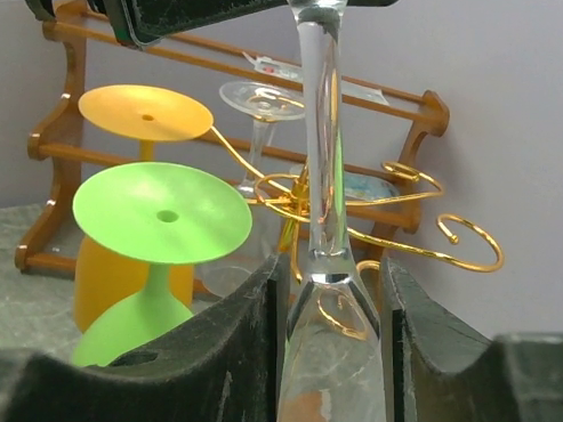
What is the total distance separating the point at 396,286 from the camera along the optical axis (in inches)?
4.48

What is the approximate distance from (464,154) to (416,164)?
0.089 meters

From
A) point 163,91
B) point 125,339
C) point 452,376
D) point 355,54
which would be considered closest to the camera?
point 452,376

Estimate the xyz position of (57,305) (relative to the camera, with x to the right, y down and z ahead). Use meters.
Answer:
(-0.262, 0.112, 0.632)

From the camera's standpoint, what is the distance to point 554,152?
0.586 metres

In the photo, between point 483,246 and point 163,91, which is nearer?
point 163,91

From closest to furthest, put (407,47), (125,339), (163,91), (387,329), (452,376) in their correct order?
(452,376) → (387,329) → (125,339) → (163,91) → (407,47)

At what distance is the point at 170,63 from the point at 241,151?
159 millimetres

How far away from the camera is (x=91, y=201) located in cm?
22.2

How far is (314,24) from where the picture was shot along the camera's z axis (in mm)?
110

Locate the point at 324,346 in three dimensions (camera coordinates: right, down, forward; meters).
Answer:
(0.012, 0.035, 0.129)

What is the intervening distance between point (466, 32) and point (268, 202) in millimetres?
499

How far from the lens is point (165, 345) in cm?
8.9

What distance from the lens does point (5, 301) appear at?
622mm

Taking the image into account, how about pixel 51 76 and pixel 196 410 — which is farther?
pixel 51 76

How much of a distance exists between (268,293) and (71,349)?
1.713 ft

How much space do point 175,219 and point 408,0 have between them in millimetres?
640

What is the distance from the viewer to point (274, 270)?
0.440ft

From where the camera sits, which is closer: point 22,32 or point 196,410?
point 196,410

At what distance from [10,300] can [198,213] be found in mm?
484

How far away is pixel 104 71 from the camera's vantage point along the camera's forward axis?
70.5 cm

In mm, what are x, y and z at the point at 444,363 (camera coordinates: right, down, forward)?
(23, 21, 67)

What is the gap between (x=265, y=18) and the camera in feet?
2.885
